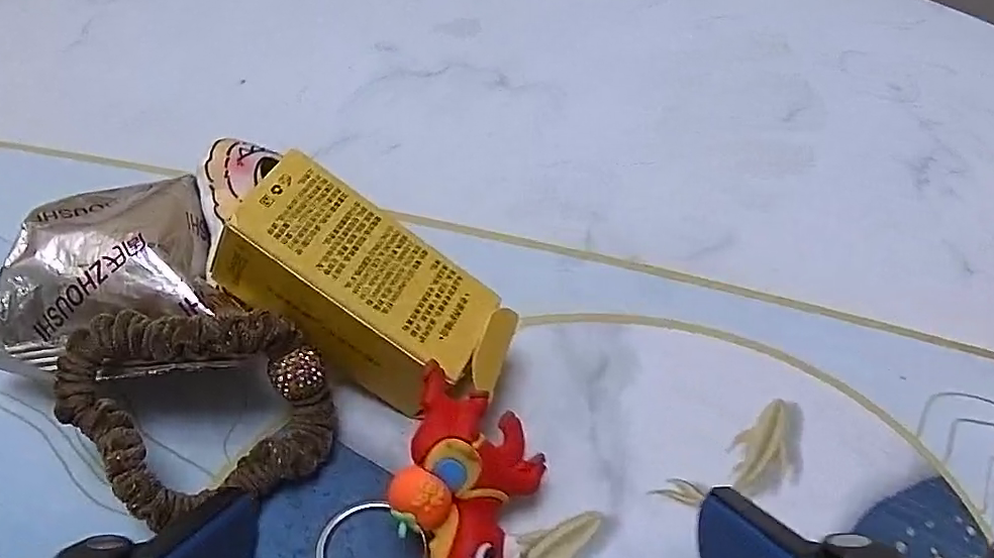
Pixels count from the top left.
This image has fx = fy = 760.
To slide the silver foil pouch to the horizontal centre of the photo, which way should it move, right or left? right
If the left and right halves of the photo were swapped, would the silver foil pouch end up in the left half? no
